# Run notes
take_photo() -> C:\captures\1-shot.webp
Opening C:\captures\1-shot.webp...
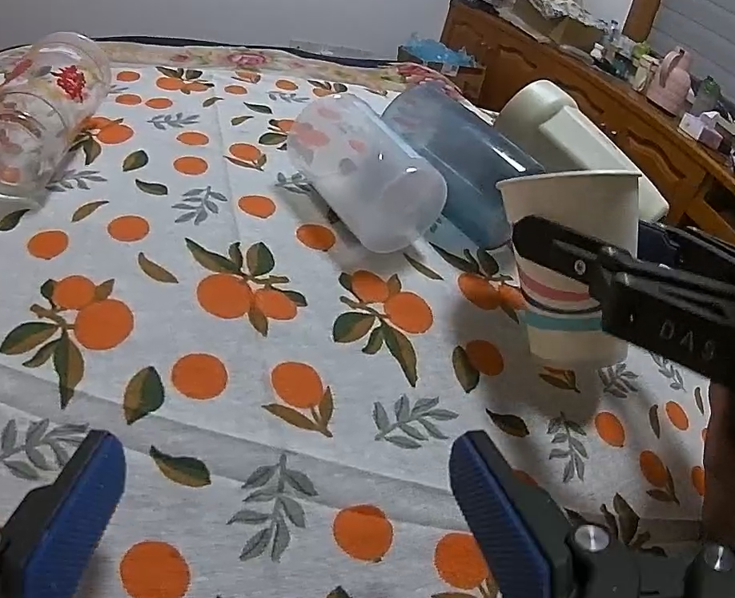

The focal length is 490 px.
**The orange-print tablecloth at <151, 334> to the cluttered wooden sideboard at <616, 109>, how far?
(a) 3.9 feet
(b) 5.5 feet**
(b)

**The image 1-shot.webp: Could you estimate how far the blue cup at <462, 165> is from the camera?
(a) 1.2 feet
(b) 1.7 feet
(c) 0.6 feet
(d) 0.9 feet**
(d)

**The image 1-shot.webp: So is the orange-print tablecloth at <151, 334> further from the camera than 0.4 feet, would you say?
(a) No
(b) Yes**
(b)

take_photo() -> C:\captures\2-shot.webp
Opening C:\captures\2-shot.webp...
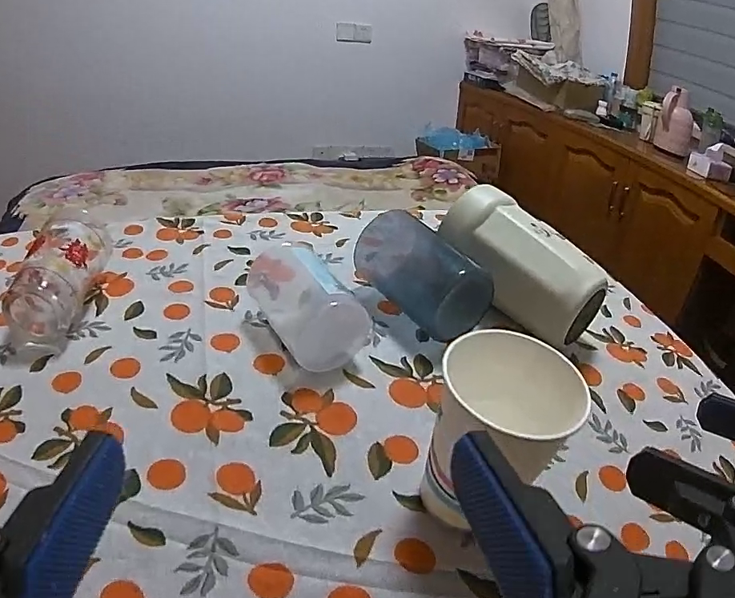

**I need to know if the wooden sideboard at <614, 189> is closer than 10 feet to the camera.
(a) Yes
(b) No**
(a)

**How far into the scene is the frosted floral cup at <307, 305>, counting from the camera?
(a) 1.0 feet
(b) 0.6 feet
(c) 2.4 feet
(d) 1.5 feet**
(a)

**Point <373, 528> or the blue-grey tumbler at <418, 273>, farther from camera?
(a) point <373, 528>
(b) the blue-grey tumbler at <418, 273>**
(b)

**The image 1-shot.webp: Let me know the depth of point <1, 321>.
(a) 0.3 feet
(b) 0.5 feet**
(b)

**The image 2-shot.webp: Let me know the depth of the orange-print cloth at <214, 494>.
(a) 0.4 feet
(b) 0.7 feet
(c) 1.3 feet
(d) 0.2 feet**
(b)

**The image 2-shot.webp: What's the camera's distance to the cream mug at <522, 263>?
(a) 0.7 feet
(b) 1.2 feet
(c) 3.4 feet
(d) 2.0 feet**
(b)

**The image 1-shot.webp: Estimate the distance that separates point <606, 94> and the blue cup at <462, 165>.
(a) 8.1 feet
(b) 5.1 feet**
(b)

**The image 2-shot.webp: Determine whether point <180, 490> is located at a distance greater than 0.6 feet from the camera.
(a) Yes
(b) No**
(a)

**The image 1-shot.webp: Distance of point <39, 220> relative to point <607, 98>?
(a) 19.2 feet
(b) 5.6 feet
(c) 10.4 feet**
(b)

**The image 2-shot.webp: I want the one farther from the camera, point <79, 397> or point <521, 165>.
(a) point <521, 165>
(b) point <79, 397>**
(a)

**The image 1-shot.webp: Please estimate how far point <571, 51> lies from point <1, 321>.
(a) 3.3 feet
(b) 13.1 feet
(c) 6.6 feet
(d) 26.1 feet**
(c)

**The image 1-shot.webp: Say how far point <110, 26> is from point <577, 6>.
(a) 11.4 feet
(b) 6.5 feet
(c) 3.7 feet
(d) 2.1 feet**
(b)

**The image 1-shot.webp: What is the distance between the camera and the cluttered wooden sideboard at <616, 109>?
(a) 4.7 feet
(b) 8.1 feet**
(a)

